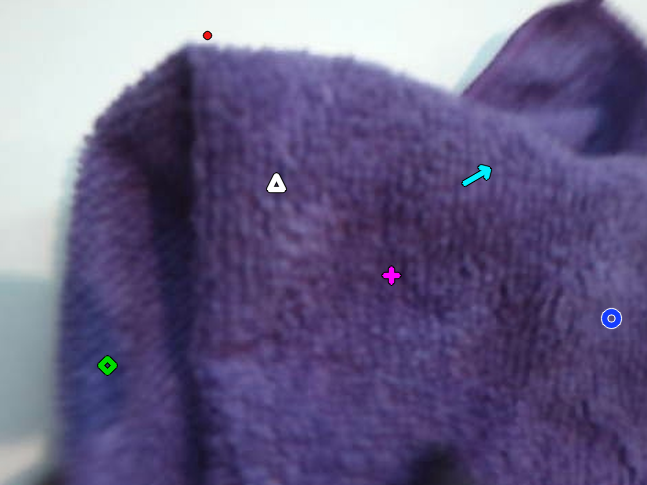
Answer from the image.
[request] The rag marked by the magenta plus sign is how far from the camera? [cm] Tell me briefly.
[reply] About 10.0 centimeters from the camera.
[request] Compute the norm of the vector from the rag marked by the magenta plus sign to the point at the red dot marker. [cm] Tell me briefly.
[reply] Estimated: 6.4 centimeters.
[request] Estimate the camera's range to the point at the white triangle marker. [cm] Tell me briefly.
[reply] Roughly 8.8 centimeters.
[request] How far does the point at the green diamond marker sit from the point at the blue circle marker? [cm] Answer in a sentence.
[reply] It's about 8.7 centimeters.
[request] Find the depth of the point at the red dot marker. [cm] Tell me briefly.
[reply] Estimated at 12.5 centimeters.
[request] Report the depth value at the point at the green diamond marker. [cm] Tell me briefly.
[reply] Depth: 9.0 centimeters.
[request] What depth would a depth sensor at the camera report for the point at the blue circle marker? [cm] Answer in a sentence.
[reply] It's roughly 11.5 centimeters from the lens.
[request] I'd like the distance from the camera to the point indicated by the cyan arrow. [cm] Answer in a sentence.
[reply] It's roughly 10.0 centimeters from the lens.
